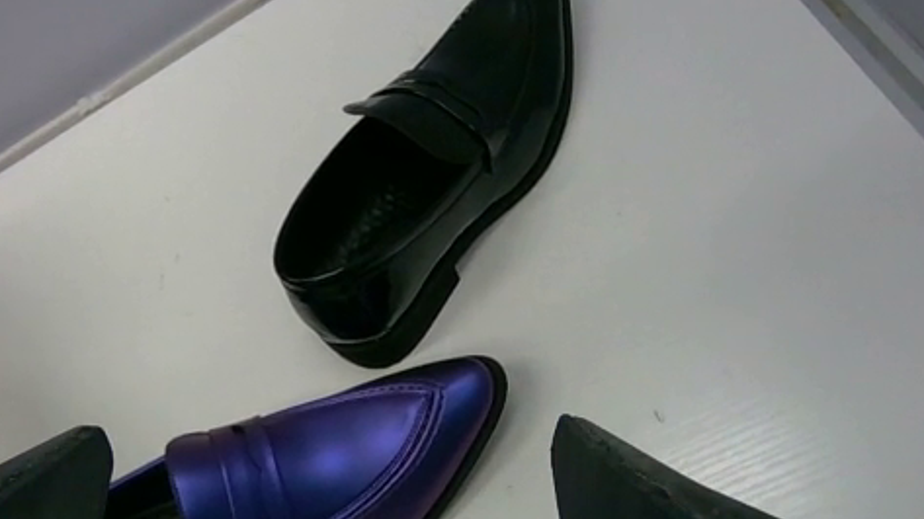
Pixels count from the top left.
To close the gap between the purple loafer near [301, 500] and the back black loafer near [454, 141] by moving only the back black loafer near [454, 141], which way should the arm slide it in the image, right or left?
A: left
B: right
A
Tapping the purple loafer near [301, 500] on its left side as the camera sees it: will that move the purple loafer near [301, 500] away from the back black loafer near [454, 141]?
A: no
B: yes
A
